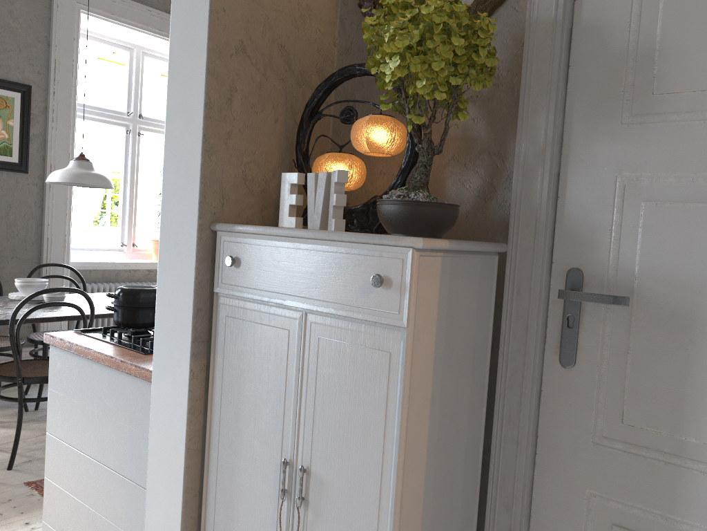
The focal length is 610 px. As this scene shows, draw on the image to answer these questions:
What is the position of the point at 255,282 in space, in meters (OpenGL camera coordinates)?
(-0.30, -0.04, -1.48)

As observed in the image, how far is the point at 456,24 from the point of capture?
4.13ft

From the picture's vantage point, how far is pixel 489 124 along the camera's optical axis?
1.55m

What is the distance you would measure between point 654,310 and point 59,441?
197cm

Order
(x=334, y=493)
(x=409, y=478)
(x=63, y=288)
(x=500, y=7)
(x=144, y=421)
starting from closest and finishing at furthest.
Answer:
(x=409, y=478) < (x=334, y=493) < (x=500, y=7) < (x=144, y=421) < (x=63, y=288)

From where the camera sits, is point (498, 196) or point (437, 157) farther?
point (437, 157)

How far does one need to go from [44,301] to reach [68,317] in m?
0.60

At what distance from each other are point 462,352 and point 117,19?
14.9 ft

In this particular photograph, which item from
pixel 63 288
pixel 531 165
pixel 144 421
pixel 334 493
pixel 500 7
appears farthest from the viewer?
pixel 63 288

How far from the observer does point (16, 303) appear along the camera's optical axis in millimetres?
3641

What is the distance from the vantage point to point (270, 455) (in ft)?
4.75

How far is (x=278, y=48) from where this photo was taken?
1704mm

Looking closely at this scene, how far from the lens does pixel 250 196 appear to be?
5.48 ft

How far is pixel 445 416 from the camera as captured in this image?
133 centimetres

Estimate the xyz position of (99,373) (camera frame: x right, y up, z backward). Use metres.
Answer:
(-0.90, -0.35, -1.96)

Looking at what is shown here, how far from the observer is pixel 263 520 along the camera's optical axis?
4.80 feet

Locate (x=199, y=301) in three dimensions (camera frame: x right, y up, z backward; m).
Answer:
(-0.46, -0.09, -1.57)

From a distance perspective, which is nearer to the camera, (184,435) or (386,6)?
(386,6)

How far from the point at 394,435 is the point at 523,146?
723 mm

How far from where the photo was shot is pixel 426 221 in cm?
133

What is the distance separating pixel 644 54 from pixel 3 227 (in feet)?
14.3

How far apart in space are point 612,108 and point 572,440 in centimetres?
75

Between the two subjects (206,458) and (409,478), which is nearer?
(409,478)
